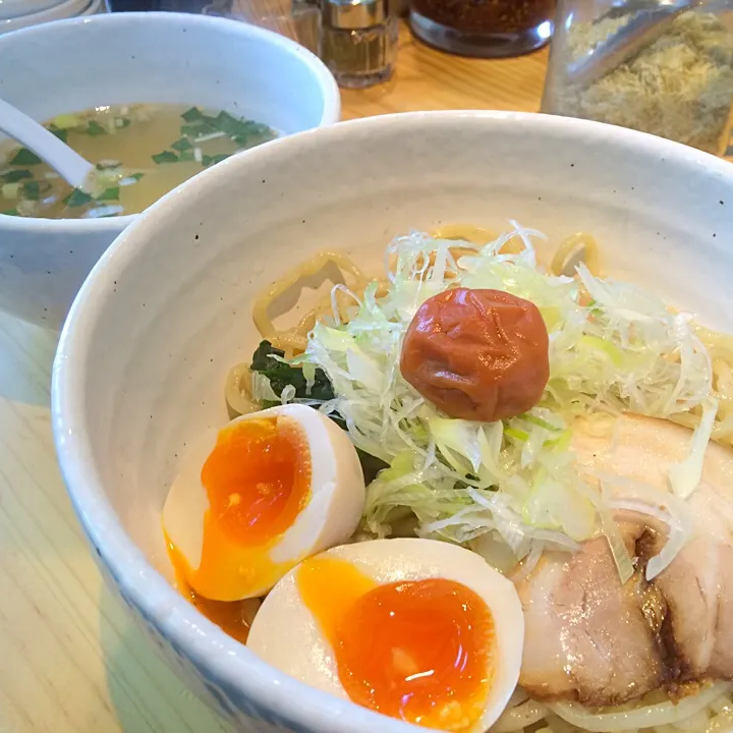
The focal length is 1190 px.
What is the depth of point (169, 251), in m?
0.252
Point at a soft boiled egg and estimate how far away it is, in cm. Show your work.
Location: (263, 502)
Edge pixels: (179, 573), (344, 433)
Apparent size = sqrt((344 - 179)**2 + (573 - 433)**2) = 216 px
Real size ~ 4.4 cm
Distance from the camera = focal length * real size / apparent size = 1190 * 4.4 / 216 = 24.2 cm
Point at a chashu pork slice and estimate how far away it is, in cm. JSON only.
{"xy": [694, 598], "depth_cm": 23.5}
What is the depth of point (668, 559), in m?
0.238
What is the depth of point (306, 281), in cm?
29.0
